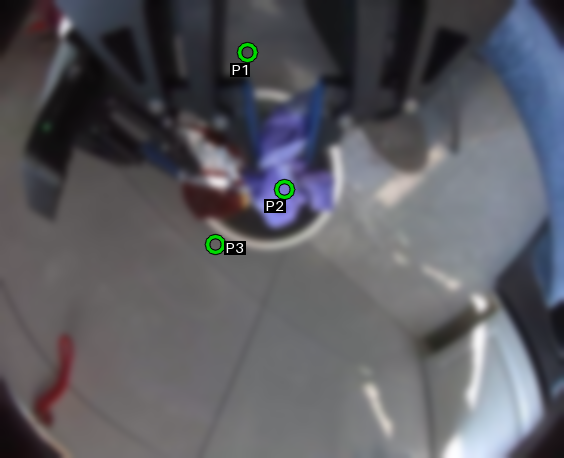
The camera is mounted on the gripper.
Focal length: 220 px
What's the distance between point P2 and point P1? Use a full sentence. As the crow flies, point P2 to point P1 is 0.551 metres.
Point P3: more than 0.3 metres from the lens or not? Yes.
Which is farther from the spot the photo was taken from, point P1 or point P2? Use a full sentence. Out of point P1 and point P2, the one further from the camera is point P1.
